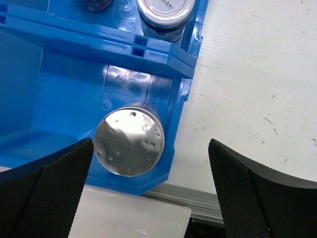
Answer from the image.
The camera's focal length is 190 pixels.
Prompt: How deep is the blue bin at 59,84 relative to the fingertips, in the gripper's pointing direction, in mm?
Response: ~149 mm

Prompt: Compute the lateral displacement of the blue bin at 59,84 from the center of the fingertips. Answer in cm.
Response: left 14.7 cm

